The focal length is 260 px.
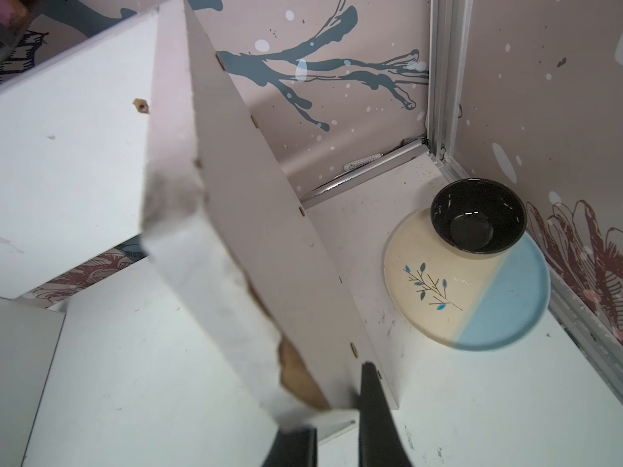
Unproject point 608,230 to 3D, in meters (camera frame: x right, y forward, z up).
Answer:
(0.329, 0.262, 0.003)

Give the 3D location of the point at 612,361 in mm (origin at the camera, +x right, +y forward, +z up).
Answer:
(362, 285, -144)

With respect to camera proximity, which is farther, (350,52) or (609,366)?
(350,52)

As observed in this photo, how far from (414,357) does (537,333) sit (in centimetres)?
15.1

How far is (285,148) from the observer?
498 millimetres

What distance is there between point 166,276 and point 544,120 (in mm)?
405

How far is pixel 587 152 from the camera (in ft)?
0.831

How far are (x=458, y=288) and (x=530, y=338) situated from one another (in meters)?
0.094

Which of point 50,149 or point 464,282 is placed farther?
point 464,282

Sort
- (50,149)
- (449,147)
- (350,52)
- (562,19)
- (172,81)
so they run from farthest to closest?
(449,147) > (350,52) > (562,19) > (50,149) > (172,81)

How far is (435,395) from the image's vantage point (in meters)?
0.306

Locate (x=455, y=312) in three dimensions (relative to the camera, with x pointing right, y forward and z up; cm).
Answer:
(19.3, 33.5, -9.8)

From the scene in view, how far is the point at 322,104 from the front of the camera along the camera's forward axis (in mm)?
454

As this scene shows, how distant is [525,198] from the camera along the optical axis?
36.6 centimetres

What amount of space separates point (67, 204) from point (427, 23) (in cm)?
49.7

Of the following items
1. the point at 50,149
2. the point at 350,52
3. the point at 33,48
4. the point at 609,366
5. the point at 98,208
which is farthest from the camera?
the point at 350,52

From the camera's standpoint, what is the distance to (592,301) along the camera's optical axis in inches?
12.65

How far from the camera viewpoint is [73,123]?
0.441ft

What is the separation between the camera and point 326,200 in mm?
507

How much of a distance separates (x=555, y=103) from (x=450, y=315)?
0.259m

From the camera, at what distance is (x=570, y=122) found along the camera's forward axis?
0.847ft

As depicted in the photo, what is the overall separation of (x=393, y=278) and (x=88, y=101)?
1.185ft

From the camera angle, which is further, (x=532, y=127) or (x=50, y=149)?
(x=532, y=127)
